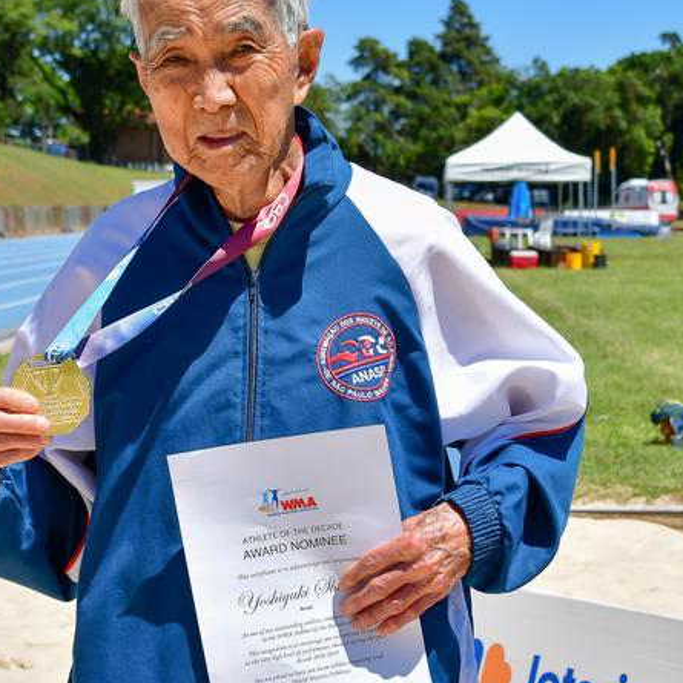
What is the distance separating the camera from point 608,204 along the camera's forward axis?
75068 millimetres

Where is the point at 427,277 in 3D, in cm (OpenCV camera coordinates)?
(13, -10, 175)

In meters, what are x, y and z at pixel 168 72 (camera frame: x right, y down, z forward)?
(-0.25, -0.39, 1.68)

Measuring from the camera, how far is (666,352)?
13.1 meters

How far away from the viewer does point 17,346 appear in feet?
6.01

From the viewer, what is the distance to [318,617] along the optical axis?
163 cm

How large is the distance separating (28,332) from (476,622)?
2.25 metres

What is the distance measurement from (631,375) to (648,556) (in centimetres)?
556

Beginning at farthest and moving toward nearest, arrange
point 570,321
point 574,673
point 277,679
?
1. point 570,321
2. point 574,673
3. point 277,679

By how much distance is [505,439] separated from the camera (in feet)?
5.76

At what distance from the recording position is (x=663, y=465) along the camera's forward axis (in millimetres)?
7776

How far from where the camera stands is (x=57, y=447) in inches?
69.1

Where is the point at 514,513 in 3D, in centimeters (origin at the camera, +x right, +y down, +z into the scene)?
(24, 24, 166)

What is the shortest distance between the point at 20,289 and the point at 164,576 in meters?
23.4

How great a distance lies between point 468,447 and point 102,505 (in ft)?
1.86

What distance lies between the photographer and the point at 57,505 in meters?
1.84

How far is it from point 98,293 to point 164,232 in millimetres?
156

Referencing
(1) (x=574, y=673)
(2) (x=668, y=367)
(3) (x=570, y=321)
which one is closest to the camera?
(1) (x=574, y=673)

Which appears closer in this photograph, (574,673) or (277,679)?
(277,679)

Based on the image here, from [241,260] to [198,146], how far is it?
0.18 meters

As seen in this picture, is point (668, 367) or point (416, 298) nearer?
point (416, 298)

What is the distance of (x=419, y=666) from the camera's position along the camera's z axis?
5.44 ft

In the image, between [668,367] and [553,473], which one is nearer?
[553,473]
